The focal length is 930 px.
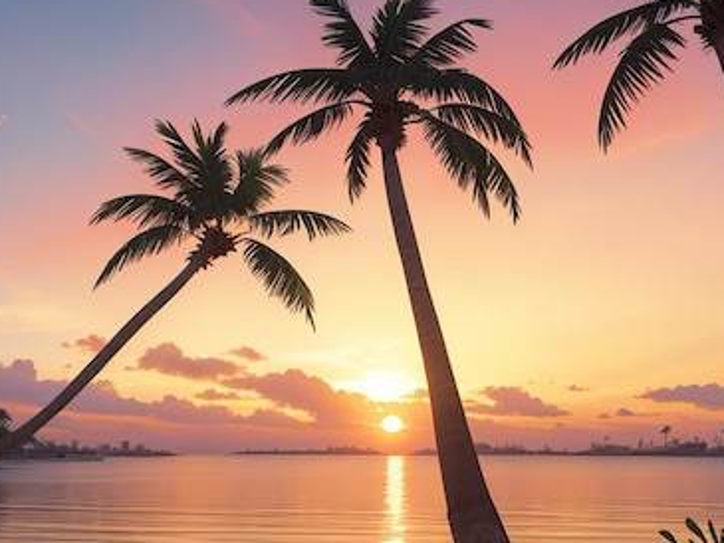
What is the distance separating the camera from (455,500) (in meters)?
16.0

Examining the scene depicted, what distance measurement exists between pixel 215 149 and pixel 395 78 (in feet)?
35.3

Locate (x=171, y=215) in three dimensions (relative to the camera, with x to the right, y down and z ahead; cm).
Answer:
(-553, -164, 2705)

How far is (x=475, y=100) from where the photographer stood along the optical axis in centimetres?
1844

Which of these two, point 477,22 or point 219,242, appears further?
point 219,242

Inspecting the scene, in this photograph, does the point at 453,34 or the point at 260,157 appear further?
the point at 260,157

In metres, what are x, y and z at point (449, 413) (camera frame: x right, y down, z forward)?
(1.53, 2.49, 16.34)

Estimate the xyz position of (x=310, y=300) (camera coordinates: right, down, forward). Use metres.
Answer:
(-1.47, 0.82, 26.52)

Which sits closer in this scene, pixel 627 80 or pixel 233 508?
pixel 627 80

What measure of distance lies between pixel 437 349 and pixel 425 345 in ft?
0.74

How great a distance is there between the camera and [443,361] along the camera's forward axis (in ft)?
54.5

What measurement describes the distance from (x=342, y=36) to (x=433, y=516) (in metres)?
46.1

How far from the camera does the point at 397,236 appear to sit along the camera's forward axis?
1746 centimetres

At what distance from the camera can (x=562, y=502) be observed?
237ft

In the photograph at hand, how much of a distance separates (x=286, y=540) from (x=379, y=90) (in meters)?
26.7

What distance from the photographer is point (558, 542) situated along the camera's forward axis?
38.5 metres

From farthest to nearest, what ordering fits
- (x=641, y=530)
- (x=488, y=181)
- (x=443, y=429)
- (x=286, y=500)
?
(x=286, y=500) → (x=641, y=530) → (x=488, y=181) → (x=443, y=429)

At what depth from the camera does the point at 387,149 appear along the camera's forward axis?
1799cm

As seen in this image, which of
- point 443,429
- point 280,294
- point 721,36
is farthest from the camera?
point 280,294

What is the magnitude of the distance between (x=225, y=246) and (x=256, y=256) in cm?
94

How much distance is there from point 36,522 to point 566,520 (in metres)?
29.1

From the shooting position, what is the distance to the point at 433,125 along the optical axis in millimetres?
18640

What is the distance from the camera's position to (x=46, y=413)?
2096cm
